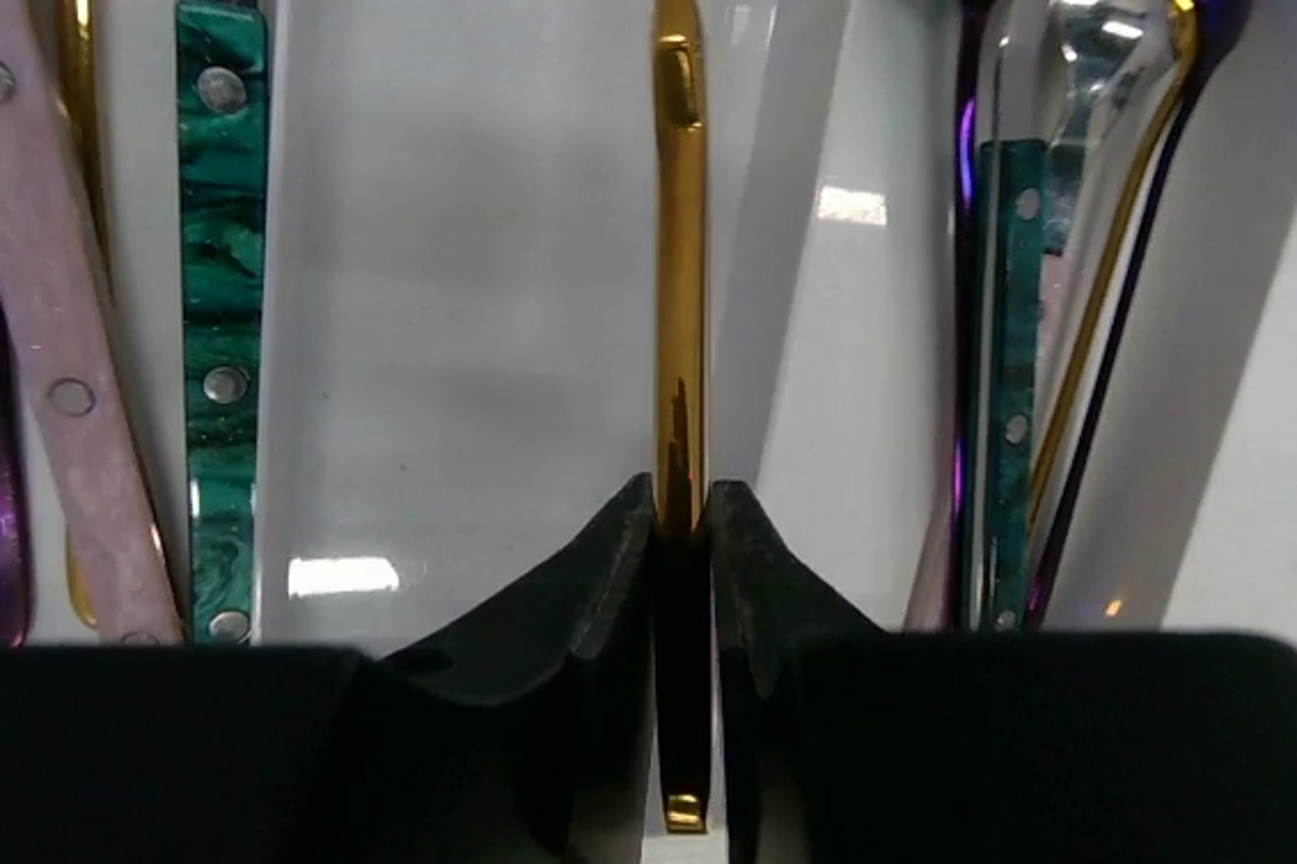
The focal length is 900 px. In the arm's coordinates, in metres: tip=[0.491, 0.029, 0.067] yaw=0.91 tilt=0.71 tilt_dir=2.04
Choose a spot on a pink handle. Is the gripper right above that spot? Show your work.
Pink handle: pixel (49, 244)
Where the gripper would land: (637, 437)
Error right in the image ≈ -0.091 m
Error up in the image ≈ 0.042 m
Image right, in the arm's axes = (cos(yaw), sin(yaw)) = (cos(0.91), sin(0.91)) = (0.614, 0.790)
Image up, in the arm's axes = (-sin(yaw), cos(yaw)) = (-0.790, 0.614)
Move = error right × image right + error up × image up = -0.091 × (0.614, 0.790) + 0.042 × (-0.790, 0.614) = (-0.089, -0.046) m
Target = tip + move = (0.491, 0.029) + (-0.089, -0.046) = (0.402, -0.017) m
Length of the move = √((-0.089)² + (-0.046)²) = 0.100 m
Lined up (within 0.02 m)? 0.100 ≥ 0.02, so no
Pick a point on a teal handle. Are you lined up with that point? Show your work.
Teal handle: pixel (221, 37)
Where the gripper would land: (637, 437)
Error right in the image ≈ -0.064 m
Error up in the image ≈ 0.071 m
Image right, in the arm's axes = (cos(yaw), sin(yaw)) = (cos(0.91), sin(0.91)) = (0.614, 0.790)
Image up, in the arm's axes = (-sin(yaw), cos(yaw)) = (-0.790, 0.614)
Move = error right × image right + error up × image up = -0.064 × (0.614, 0.790) + 0.071 × (-0.790, 0.614) = (-0.095, -0.007) m
Target = tip + move = (0.491, 0.029) + (-0.095, -0.007) = (0.396, 0.022) m
Length of the move = √((-0.095)² + (-0.007)²) = 0.095 m
Lined up (within 0.02 m)? 0.095 ≥ 0.02, so no
